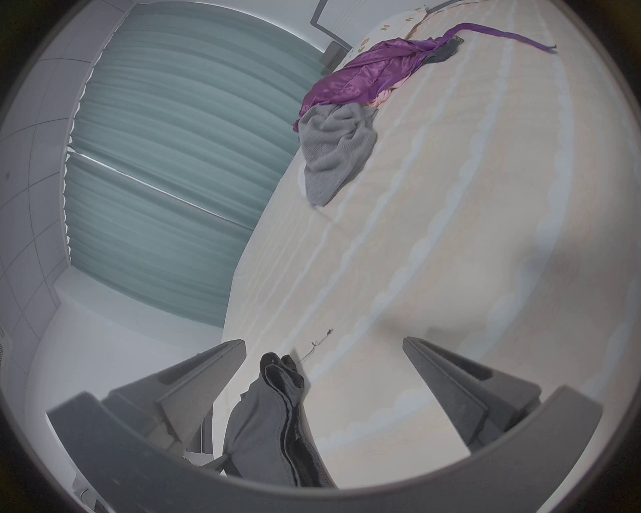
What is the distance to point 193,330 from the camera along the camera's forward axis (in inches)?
74.58

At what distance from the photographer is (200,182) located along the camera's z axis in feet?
4.044

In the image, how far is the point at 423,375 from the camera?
0.066 m

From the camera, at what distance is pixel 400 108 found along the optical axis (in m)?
0.219

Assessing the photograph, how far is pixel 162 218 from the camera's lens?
127.6 centimetres

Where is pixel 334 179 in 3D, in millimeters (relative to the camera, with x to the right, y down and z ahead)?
(23, -127, 270)

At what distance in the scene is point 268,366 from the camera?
179 millimetres

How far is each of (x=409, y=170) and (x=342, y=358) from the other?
210mm

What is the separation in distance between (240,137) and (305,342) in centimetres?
154.7

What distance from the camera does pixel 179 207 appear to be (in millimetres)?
1282

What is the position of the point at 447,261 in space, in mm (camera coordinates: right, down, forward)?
(91, 3, 107)

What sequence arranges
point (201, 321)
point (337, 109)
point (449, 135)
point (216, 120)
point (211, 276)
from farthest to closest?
point (201, 321)
point (211, 276)
point (216, 120)
point (337, 109)
point (449, 135)

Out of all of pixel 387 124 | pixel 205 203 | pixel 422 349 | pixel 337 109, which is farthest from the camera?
pixel 205 203

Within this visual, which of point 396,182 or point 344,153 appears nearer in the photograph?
point 396,182

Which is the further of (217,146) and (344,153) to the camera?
(217,146)

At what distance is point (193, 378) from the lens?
0.046 m

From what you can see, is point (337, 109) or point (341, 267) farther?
point (337, 109)

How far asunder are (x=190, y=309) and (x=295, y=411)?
8.086 feet

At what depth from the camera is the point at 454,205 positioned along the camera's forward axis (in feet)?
0.373

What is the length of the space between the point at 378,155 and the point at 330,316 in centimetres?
23.2

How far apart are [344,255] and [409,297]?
0.340 feet

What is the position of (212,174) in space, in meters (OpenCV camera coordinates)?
(-0.915, -0.692, 1.232)

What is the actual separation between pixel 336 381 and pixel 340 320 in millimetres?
63
